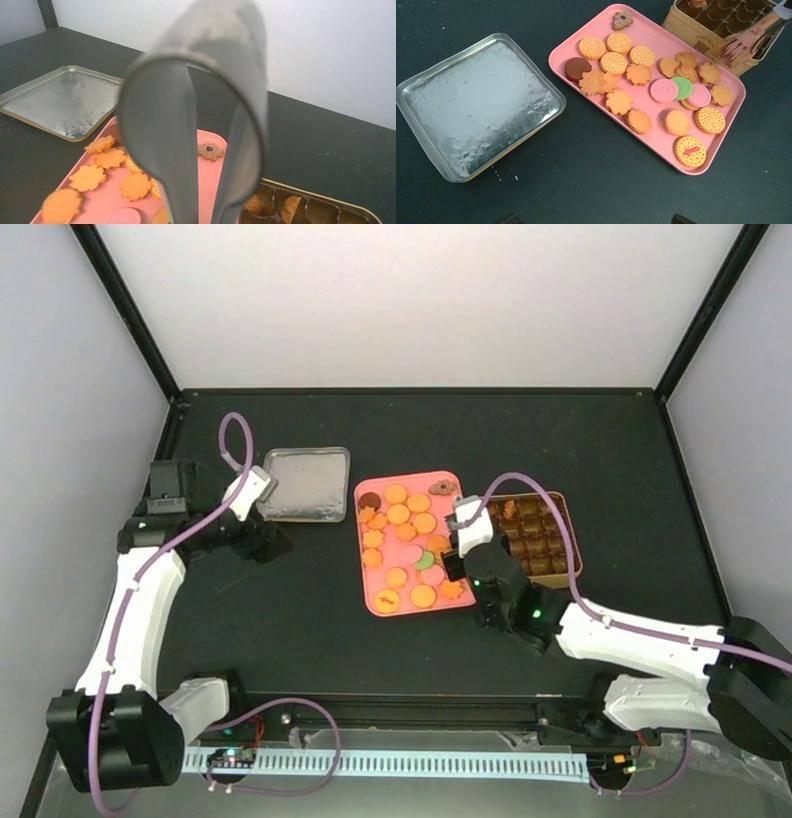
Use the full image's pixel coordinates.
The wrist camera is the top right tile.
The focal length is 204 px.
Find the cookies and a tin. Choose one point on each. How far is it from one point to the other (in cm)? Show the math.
Cookies: pixel (618, 62), depth ≈ 34.9 cm
Tin: pixel (685, 27), depth ≈ 37.1 cm
Offset across the image ≈ 14.4 cm
Depth offset = 37.1 − 34.9 = 2.2 cm
Straight-line distance = √(offset across the image² + depth offset²) = √(14.4² + 2.2²) = 14.6 cm
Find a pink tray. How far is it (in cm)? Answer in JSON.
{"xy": [650, 33], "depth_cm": 40.0}
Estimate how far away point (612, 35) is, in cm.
37.5
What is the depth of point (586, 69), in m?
0.328
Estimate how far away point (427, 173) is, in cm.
25.8
